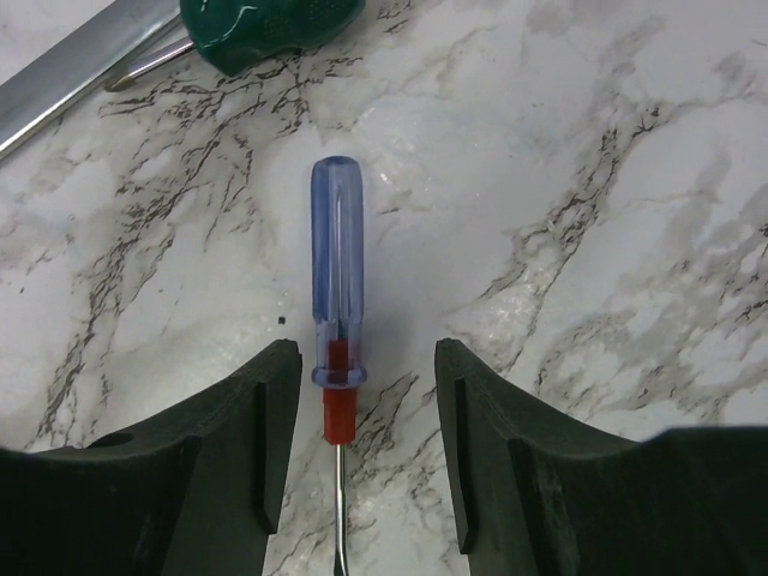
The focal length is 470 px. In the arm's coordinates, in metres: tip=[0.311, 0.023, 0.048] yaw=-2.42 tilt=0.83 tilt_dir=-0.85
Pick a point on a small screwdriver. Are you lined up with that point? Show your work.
Small screwdriver: at (334, 315)
Where the gripper would land if it went straight down: (371, 337)
Error right in the picture ≈ -0.013 m
Error up in the picture ≈ 0.010 m
Picture right, in the arm's axes = (cos(yaw), sin(yaw)) = (cos(-2.42), sin(-2.42)) = (-0.751, -0.661)
Picture up, in the arm's axes = (-sin(yaw), cos(yaw)) = (0.661, -0.751)
Move = error right × picture right + error up × picture up = -0.013 × (-0.751, -0.661) + 0.010 × (0.661, -0.751) = (0.016, 0.001) m
Target = tip + move = (0.311, 0.023) + (0.016, 0.001) = (0.327, 0.024) m
Length of the move = √(0.016² + 0.001²) = 0.016 m
Lined up (within 0.02 m)? 0.016 < 0.02, so yes
